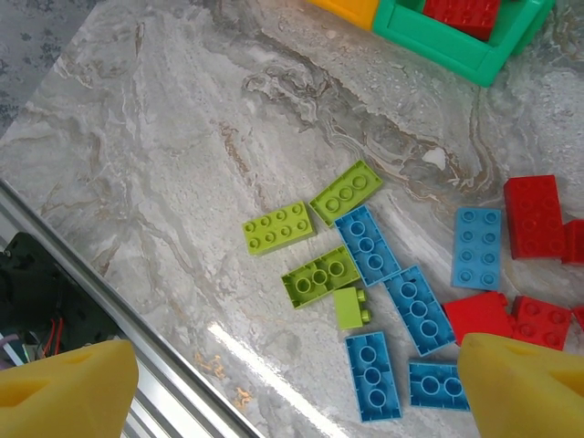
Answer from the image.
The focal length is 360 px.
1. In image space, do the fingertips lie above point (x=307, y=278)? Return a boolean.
False
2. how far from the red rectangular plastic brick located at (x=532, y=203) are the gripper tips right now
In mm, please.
260 millimeters
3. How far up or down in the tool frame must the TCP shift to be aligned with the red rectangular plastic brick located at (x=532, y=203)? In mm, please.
32 millimeters down
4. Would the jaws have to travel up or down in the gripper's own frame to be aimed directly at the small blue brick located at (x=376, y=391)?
Down
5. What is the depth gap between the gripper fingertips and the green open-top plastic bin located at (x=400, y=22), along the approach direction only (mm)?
290 millimeters
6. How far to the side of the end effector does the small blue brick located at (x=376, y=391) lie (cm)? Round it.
6 centimeters right
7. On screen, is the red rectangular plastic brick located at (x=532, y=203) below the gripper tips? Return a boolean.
False
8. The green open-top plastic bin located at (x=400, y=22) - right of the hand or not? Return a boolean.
True
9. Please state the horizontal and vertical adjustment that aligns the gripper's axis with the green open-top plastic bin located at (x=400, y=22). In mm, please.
95 millimeters right, then 97 millimeters up
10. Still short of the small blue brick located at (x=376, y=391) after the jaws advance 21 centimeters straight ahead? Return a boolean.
False
